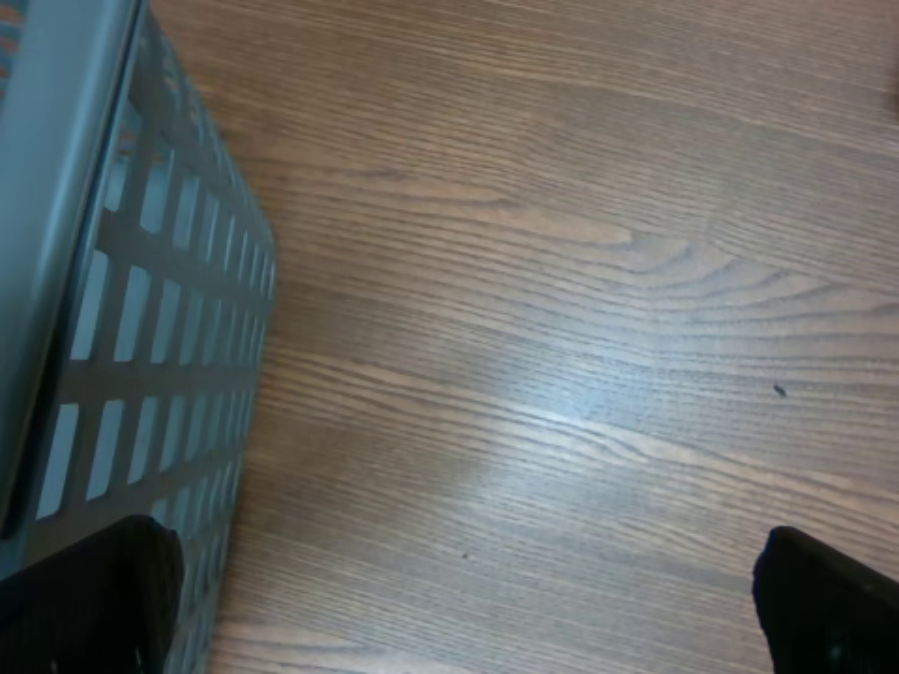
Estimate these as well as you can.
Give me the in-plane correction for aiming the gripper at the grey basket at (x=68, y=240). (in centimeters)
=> left 7.0 centimetres and up 4.1 centimetres
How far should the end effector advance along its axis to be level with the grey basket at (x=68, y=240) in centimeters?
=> 3.4 centimetres
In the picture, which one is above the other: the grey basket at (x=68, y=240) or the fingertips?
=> the grey basket at (x=68, y=240)
